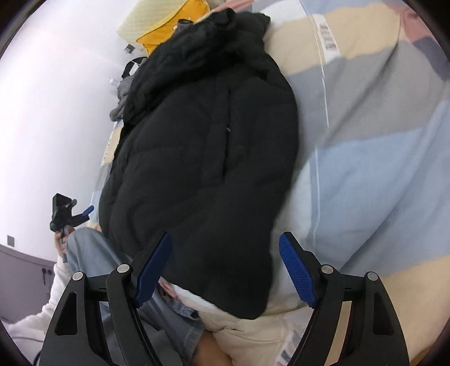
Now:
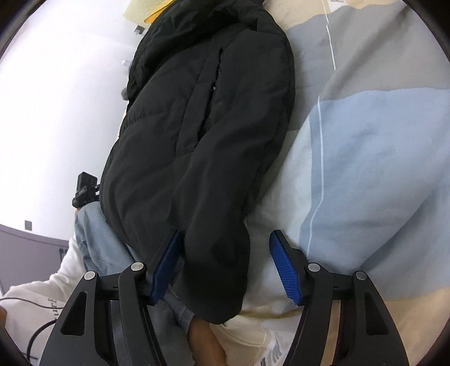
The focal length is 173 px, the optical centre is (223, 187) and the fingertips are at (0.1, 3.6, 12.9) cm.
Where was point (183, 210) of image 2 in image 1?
[214, 234]
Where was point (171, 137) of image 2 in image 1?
[193, 171]
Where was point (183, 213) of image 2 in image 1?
[214, 236]
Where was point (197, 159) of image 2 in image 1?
[225, 193]
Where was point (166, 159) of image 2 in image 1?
[191, 190]
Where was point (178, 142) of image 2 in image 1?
[202, 176]
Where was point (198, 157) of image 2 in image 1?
[226, 191]
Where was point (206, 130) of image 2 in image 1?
[228, 168]
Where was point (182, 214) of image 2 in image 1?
[213, 237]
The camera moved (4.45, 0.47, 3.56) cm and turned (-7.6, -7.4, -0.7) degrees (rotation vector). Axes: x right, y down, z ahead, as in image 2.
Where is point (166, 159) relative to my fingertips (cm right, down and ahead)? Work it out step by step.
Same point in image 1: (191, 190)
Lens distortion: small
With the camera's turn undone = (191, 190) rotated by (7.6, 7.4, 0.7) degrees = (214, 167)
Parallax in x = 214 − 166 = 48 px
Pixels from centre = 214 − 223 = -9 px
Depth = (focal length × move right − pixels from centre × move ahead) ÷ parallax = (173 × 4.45 − (-9) × 3.56) ÷ 48 = (769.85 − (-32.04)) ÷ 48 = 801.89 ÷ 48 = 16.7 cm
Right of the camera ≈ -5.8 cm
Down from the camera ≈ -2.8 cm
From the fingertips = (right, down, depth) − fingertips = (-5.8, -2.8, 16.7) − (0.1, 3.6, 12.9) = (-5.9, -6.4, 3.8) cm
Between the fingers? no
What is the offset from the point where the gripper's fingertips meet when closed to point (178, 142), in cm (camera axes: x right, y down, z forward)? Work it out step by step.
Same point in image 1: (202, 176)
Lens distortion: small
With the camera's turn undone = (202, 176) rotated by (7.6, 7.4, 0.7) degrees = (225, 153)
Parallax in x = 225 − 178 = 47 px
Pixels from centre = 225 − 223 = 2 px
Depth = (focal length × move right − pixels from centre × move ahead) ÷ parallax = (173 × 4.45 − 2 × 3.56) ÷ 47 = (769.85 − 7.12) ÷ 47 = 762.73 ÷ 47 = 16.2 cm
Right of the camera ≈ -4.4 cm
Down from the camera ≈ -4.4 cm
From the fingertips = (right, down, depth) − fingertips = (-4.4, -4.4, 16.2) − (0.1, 3.6, 12.9) = (-4.5, -8.0, 3.3) cm
Between the fingers? no
